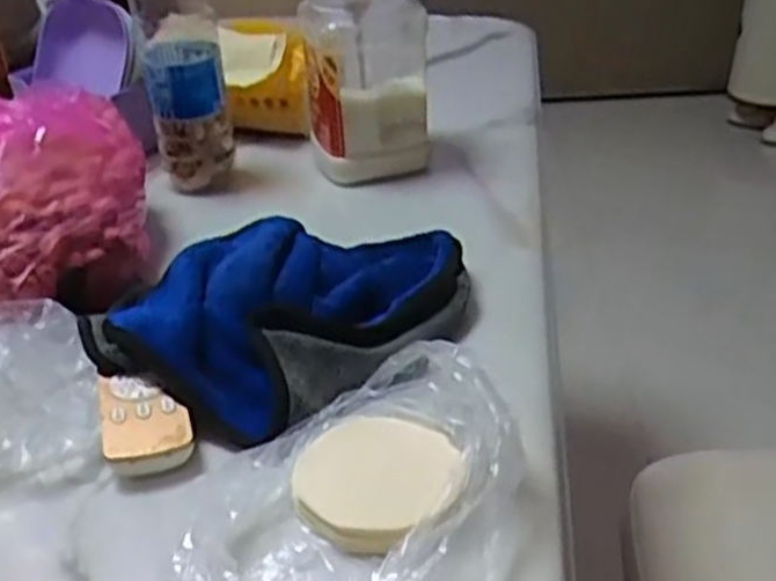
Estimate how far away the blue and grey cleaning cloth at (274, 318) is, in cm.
55.4
